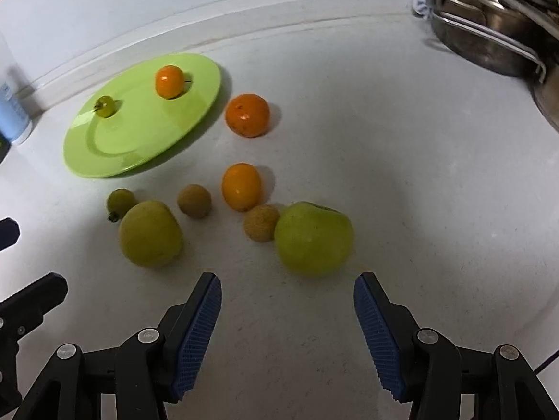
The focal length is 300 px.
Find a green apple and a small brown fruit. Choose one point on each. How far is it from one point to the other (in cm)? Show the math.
Green apple: at (313, 238), depth ≈ 17.2 cm
Small brown fruit: at (262, 222), depth ≈ 20.5 cm
Offset in the image plane ≈ 3.3 cm
Depth offset = 20.5 - 17.2 = 3.3 cm
Straight-line distance = √(offset in the image plane² + depth offset²) = √(3.3² + 3.3²) = 4.7 cm
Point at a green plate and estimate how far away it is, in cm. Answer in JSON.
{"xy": [130, 152], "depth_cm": 28.2}
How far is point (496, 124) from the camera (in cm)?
26.6
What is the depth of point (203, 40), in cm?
40.7
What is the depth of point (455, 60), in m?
0.338
